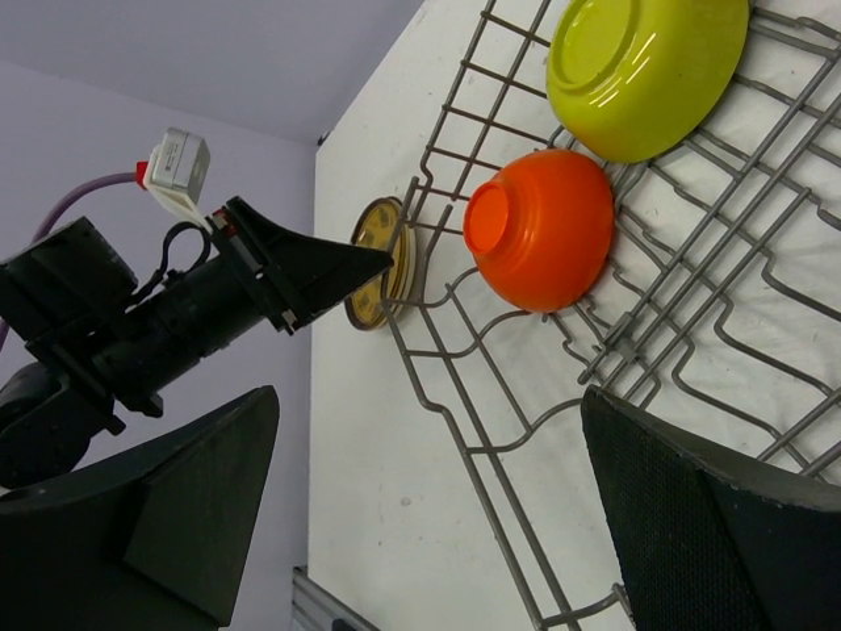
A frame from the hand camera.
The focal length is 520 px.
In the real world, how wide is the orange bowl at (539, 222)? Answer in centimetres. 9.4 centimetres
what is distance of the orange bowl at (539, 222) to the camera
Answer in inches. 12.1 inches
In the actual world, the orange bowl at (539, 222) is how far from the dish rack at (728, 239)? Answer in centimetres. 10.1 centimetres
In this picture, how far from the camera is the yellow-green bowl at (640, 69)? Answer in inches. 9.9 inches
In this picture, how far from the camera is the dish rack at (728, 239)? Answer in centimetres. 25.7 centimetres
